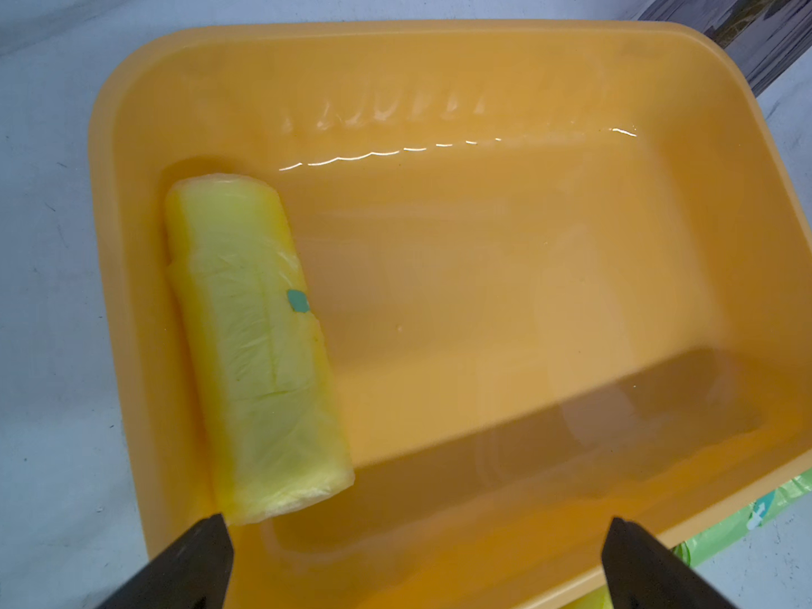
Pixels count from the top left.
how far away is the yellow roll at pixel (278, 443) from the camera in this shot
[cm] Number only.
14.7
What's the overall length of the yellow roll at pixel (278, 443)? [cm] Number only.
13.6
